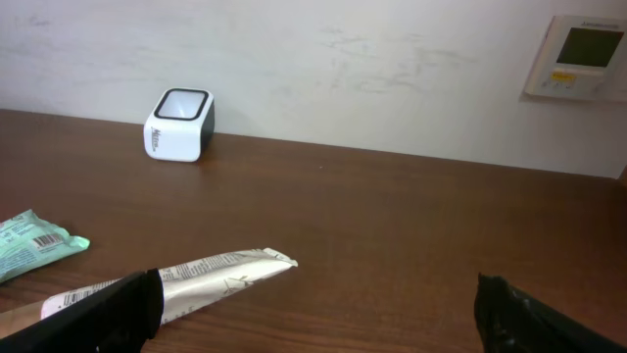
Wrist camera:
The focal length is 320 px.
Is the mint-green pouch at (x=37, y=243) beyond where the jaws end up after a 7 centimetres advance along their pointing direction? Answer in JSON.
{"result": true}
